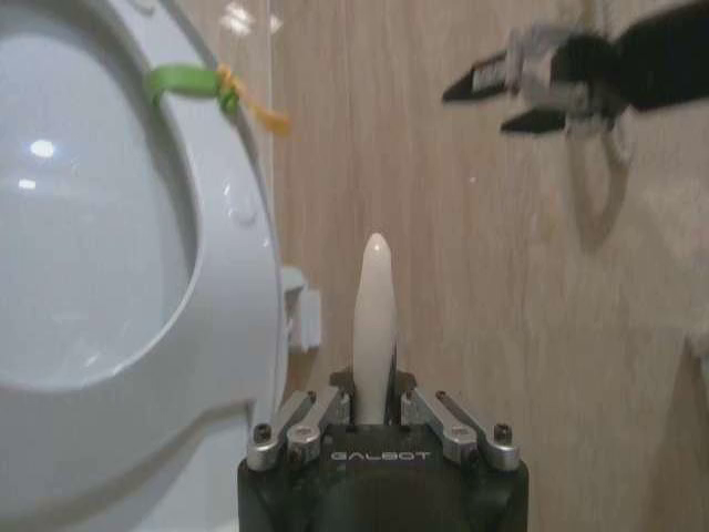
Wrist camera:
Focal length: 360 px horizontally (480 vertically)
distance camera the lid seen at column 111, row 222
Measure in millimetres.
356 millimeters.
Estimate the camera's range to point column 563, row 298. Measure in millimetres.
500 millimeters.
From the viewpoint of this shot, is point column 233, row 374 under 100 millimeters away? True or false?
False.
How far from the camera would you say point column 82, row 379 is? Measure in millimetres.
256 millimeters.
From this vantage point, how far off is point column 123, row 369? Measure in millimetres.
275 millimeters.
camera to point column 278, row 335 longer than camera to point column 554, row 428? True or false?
False.
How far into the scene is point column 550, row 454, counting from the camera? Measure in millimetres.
501 millimeters.
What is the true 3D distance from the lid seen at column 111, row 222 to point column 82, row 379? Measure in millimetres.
146 millimeters.
